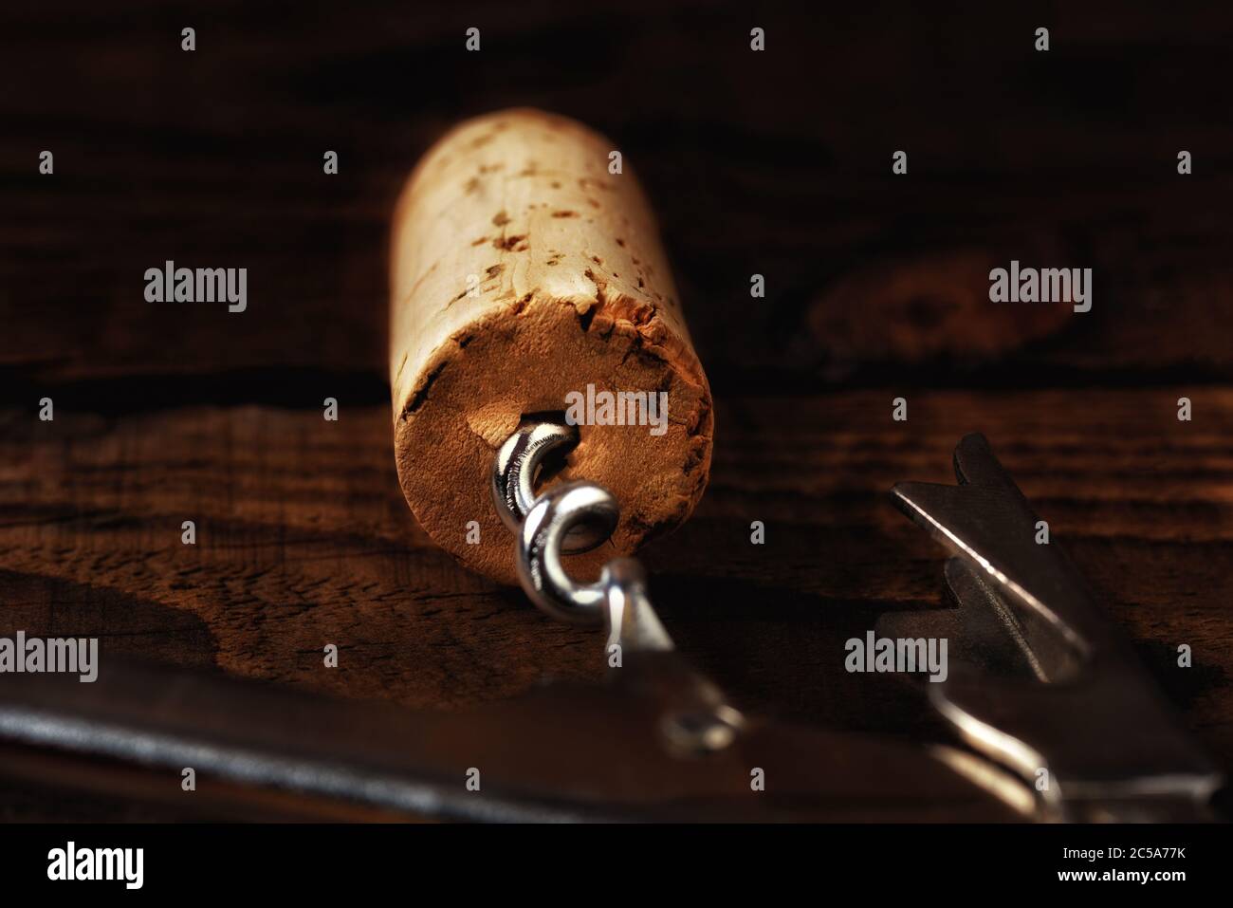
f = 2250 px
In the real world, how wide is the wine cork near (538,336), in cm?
2.3 cm
